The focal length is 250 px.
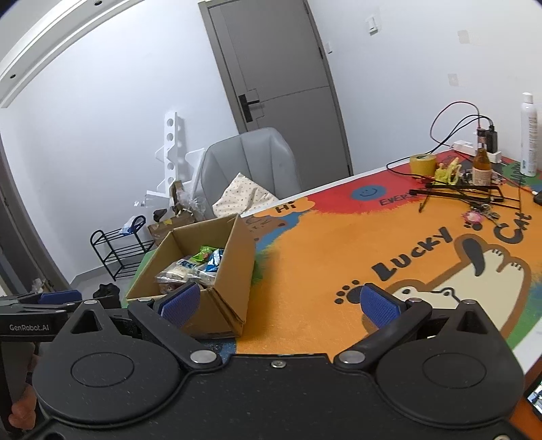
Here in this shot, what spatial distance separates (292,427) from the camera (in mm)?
36

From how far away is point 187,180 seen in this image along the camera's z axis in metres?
1.978

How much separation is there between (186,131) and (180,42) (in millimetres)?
788

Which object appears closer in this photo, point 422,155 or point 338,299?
point 338,299

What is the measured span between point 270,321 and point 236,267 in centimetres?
9.2

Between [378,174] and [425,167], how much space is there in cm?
15.3

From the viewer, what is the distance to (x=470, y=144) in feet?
2.139

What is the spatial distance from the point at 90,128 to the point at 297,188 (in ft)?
6.327

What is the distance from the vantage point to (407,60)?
91.2 cm

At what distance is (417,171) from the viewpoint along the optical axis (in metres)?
0.604

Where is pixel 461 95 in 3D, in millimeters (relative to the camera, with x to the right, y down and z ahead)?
(713, -499, 694)

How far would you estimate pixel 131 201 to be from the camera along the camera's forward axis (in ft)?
6.572

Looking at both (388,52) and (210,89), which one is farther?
(210,89)

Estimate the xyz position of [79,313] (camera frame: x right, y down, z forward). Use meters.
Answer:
(-0.073, 0.033, 0.068)

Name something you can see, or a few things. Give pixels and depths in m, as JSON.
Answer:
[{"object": "mat", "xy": [322, 257], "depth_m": 0.445}]

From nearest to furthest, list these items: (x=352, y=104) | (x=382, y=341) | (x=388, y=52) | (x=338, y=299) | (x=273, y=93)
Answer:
(x=382, y=341), (x=338, y=299), (x=388, y=52), (x=352, y=104), (x=273, y=93)

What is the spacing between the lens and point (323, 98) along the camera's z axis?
76.45 inches

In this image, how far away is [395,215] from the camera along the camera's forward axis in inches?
19.44
